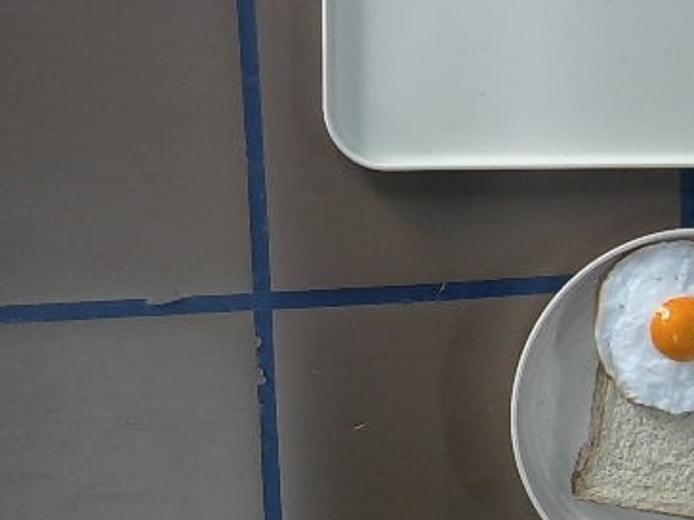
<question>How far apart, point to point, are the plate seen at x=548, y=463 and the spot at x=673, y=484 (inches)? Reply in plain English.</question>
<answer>In the real scene, the plate seen at x=548, y=463 and the spot at x=673, y=484 are separated by 2.7 in, point to point.</answer>
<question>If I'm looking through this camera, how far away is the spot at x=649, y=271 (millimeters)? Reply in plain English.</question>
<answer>Seen from the camera, the spot at x=649, y=271 lies at a depth of 477 mm.</answer>
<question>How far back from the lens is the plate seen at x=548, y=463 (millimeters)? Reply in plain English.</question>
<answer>In this image, the depth of the plate seen at x=548, y=463 is roughly 490 mm.</answer>
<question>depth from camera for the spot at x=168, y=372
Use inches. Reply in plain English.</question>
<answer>The estimated depth of the spot at x=168, y=372 from the camera is 19.2 in.</answer>
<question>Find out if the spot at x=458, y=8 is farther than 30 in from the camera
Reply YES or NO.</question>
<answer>NO</answer>
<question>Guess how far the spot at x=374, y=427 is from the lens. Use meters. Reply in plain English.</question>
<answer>In this image, the depth of the spot at x=374, y=427 is roughly 0.495 m.</answer>
